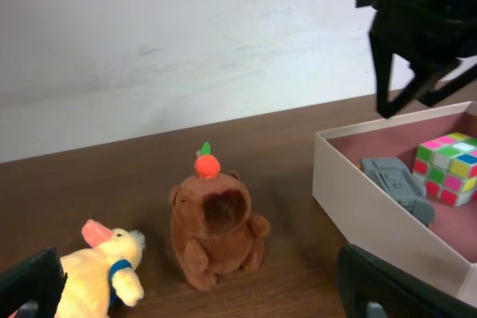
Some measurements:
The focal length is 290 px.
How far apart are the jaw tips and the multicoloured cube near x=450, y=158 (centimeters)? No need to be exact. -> 34 centimeters
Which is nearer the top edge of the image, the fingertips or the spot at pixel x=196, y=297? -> The fingertips
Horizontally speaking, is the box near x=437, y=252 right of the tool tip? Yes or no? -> Yes
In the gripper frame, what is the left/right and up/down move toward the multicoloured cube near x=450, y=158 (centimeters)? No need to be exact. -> 27 centimeters to the right; 6 centimeters down
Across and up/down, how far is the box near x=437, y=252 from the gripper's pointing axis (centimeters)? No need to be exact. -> 16 centimeters to the right; 7 centimeters down
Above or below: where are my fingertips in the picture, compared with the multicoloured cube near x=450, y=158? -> Below
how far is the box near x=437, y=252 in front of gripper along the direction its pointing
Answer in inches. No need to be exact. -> 3 inches
